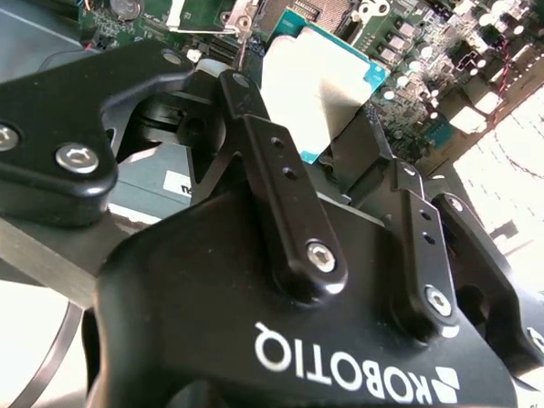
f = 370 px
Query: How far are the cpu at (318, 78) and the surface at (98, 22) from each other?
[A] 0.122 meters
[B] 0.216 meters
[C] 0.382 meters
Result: [B]
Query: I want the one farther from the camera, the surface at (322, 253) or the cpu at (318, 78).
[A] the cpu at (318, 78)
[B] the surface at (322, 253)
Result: [A]
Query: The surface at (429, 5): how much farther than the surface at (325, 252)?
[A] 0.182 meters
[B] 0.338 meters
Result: [A]
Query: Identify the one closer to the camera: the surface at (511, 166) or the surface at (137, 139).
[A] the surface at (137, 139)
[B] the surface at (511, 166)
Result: [A]
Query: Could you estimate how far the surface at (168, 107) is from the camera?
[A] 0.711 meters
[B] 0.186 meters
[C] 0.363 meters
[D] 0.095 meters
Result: [D]
